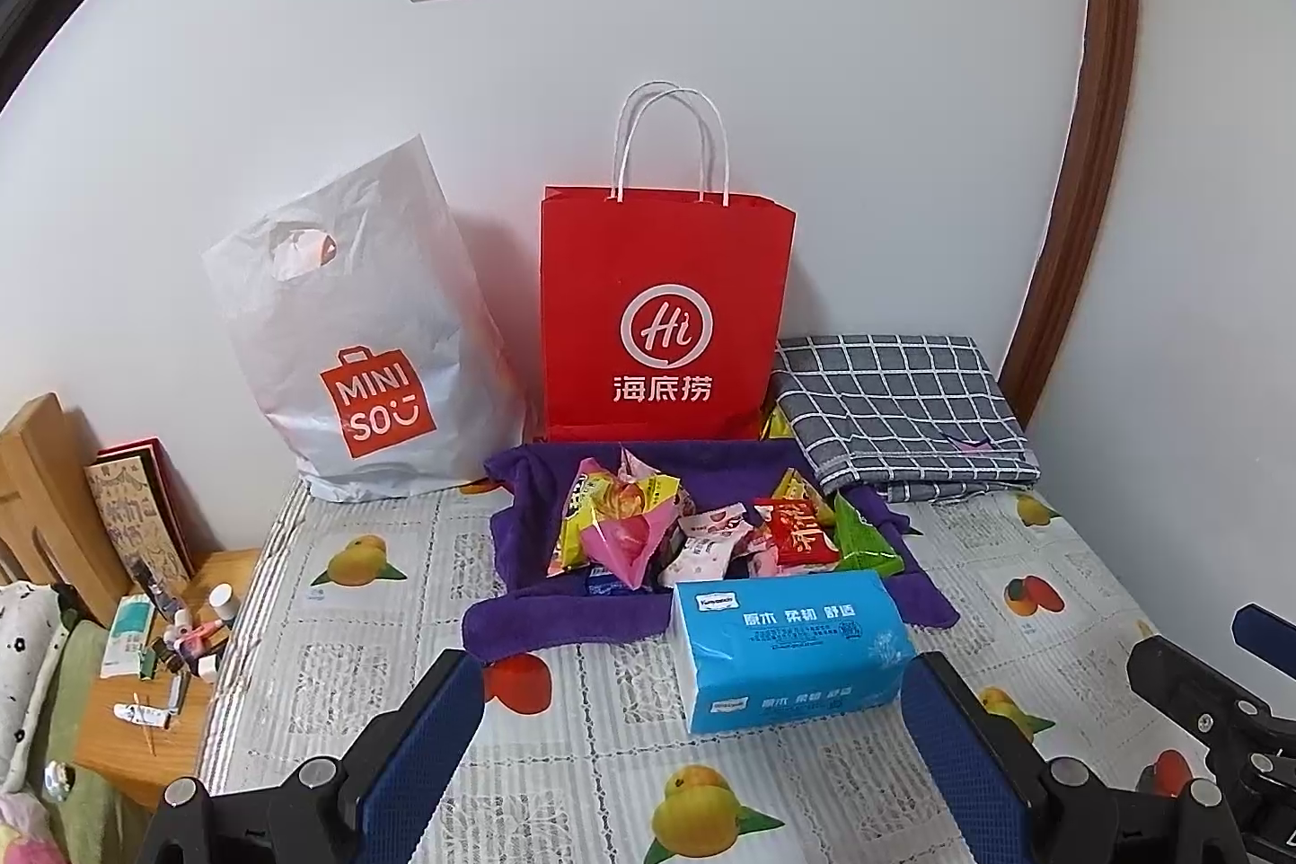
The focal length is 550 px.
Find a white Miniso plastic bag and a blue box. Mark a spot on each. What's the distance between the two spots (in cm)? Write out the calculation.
White Miniso plastic bag: at (345, 292), depth ≈ 33.7 cm
Blue box: at (809, 644), depth ≈ 33.6 cm
Offset in the image plane ≈ 41.9 cm
Depth offset = 33.7 - 33.6 = 0.1 cm
Total distance = sqrt(offset in the image plane^2 + depth offset^2) = sqrt(41.9^2 + 0.1^2) = 41.9 cm
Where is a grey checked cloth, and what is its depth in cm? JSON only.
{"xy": [914, 418], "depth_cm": 61.9}
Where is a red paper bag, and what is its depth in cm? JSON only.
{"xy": [659, 284], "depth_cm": 45.8}
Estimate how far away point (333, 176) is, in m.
0.392
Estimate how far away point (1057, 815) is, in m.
0.059
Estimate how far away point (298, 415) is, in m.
0.410
